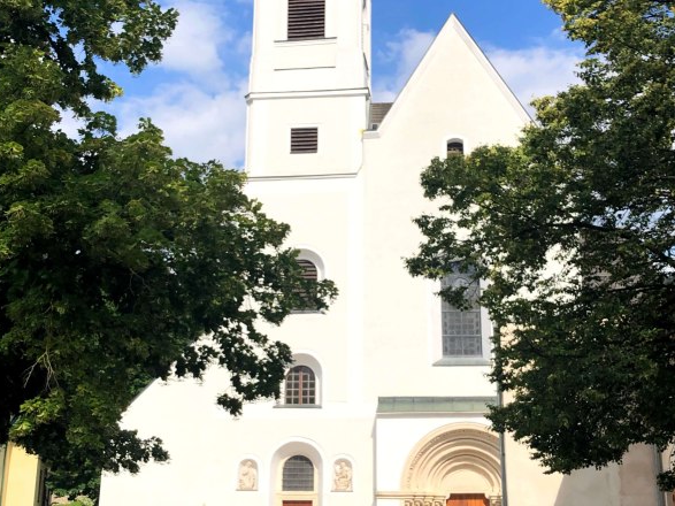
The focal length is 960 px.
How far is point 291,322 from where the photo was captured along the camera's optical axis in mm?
28508

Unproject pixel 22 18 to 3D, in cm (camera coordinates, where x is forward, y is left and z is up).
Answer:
(1514, 495, 368)

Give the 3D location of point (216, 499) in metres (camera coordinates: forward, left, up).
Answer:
(27.19, 3.41, -6.97)

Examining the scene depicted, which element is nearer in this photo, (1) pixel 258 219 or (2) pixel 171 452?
(1) pixel 258 219

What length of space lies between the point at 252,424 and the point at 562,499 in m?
10.8

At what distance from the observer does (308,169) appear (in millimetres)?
30599

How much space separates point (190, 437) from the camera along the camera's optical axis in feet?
90.9

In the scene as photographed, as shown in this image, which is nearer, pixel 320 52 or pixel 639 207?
pixel 639 207

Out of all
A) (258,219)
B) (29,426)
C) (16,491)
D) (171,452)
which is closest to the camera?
(29,426)

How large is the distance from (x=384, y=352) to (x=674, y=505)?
33.5 ft

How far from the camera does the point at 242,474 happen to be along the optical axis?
27.3 metres

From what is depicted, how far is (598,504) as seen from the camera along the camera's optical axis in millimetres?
19207

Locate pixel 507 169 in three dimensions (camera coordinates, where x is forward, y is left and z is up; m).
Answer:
(14.32, -2.54, 1.24)

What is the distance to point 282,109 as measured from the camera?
31.4m

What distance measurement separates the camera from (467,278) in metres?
27.5

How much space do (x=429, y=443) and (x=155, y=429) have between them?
8.00 metres

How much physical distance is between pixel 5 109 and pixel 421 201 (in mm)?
17771

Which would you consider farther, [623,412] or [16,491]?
[16,491]

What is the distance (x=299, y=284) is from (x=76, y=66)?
5.30 metres

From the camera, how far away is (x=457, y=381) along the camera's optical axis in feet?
88.7

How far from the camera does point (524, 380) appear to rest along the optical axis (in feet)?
48.1

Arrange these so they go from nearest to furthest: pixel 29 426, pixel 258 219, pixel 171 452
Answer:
pixel 29 426 → pixel 258 219 → pixel 171 452

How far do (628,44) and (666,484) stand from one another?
262 inches
